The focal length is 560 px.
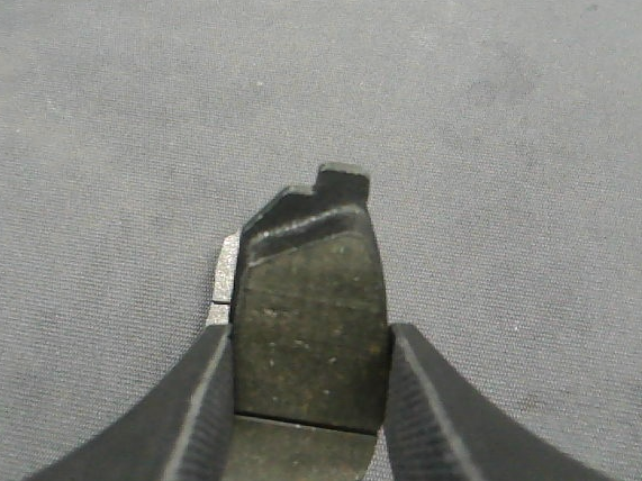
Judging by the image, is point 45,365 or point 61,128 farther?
point 61,128

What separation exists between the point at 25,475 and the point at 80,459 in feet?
0.817

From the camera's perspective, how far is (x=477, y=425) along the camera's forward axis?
0.080 m

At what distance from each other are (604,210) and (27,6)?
0.438m

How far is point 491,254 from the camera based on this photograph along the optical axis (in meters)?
0.325

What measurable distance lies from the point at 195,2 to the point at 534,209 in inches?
11.54

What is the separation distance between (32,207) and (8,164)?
4.0 cm

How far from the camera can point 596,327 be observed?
12.00 inches

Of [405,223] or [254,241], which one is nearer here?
[254,241]

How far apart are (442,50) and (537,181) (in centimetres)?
12.3

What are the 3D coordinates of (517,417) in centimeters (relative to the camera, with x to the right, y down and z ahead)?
(9.8, 8.9, 28.4)

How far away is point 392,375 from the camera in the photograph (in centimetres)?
11.2

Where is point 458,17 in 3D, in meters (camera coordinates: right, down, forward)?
(0.102, -0.167, 0.415)

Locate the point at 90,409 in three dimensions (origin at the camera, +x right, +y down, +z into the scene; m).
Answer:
(-0.118, 0.086, 0.286)

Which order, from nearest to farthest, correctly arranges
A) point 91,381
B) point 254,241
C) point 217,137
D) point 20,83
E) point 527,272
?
point 254,241
point 91,381
point 527,272
point 217,137
point 20,83

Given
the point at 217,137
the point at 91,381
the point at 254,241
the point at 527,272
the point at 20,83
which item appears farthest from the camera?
the point at 20,83

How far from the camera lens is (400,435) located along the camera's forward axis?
4.21 inches

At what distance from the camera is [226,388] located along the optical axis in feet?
0.345

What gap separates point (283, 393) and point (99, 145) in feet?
0.975

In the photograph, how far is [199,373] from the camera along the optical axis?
0.305ft

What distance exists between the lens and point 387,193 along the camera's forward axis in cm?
34.4

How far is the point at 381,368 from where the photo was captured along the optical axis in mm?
117

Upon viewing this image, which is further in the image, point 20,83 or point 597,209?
point 20,83
